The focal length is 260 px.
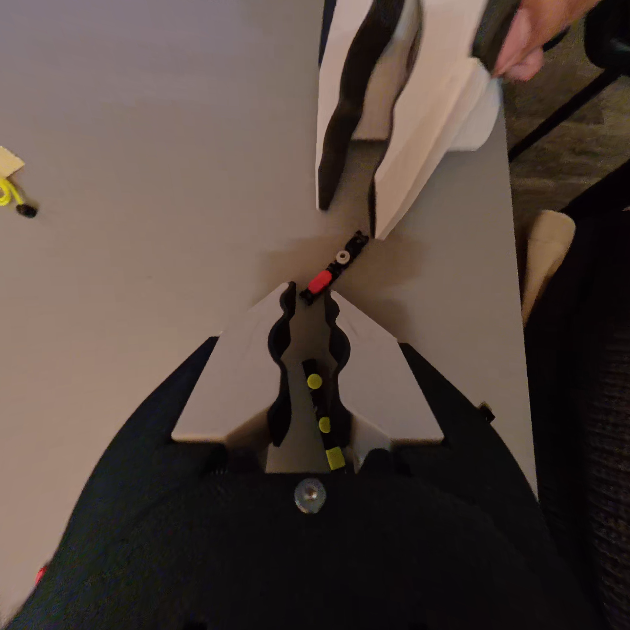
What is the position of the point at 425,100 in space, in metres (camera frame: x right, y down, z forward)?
(0.038, -0.074, 0.092)

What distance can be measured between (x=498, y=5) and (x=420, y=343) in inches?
5.37

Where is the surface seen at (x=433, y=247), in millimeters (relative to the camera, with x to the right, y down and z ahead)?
(75, -43, 168)

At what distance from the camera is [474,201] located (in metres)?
0.17

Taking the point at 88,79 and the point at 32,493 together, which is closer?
the point at 32,493

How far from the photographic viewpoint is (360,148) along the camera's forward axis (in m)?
0.17

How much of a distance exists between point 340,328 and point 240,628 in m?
0.08

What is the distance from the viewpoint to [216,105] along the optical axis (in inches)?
6.27

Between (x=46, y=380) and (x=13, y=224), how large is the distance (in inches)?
3.31

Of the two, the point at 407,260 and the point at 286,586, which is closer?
the point at 286,586

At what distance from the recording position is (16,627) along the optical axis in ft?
0.13

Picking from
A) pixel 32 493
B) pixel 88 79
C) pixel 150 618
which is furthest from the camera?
pixel 88 79

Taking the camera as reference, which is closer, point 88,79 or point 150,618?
point 150,618

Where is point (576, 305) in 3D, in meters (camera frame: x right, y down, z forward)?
(0.161, -0.006, 0.163)

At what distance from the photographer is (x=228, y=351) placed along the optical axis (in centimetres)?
9.0

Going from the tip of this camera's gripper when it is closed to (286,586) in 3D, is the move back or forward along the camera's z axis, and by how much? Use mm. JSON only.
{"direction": "back", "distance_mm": 113}

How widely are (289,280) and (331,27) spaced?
11.8 centimetres

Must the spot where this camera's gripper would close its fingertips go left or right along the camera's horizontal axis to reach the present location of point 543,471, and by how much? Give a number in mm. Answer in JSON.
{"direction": "right", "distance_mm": 138}

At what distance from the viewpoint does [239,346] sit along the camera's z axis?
9.2 centimetres

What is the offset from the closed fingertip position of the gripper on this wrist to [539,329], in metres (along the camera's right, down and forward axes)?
(0.149, 0.024, 0.023)

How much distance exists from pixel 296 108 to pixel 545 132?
0.81 metres

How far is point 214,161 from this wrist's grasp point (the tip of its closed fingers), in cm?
9.7

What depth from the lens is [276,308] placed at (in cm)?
11.2

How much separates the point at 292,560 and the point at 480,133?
0.16m

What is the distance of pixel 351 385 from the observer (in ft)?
0.26

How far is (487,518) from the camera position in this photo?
0.165 feet

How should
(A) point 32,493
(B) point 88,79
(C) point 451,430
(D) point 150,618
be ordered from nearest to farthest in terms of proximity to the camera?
(D) point 150,618 < (C) point 451,430 < (A) point 32,493 < (B) point 88,79
